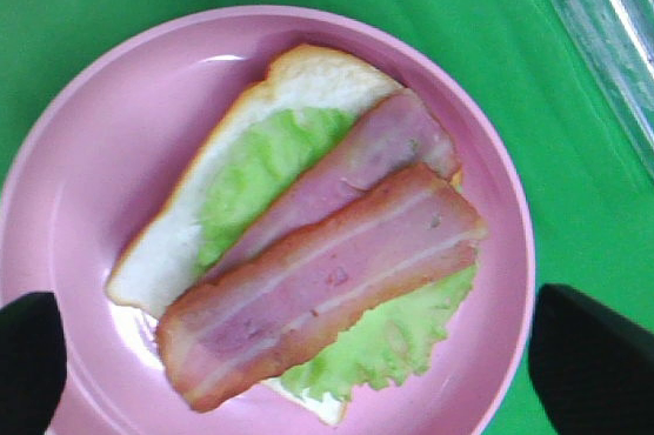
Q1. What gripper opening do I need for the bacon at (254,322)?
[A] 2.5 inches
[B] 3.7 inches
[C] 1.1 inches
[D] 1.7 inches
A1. [D]

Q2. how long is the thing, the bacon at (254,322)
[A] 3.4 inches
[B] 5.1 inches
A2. [B]

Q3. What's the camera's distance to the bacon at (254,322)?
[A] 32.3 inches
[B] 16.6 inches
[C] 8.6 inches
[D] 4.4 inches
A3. [C]

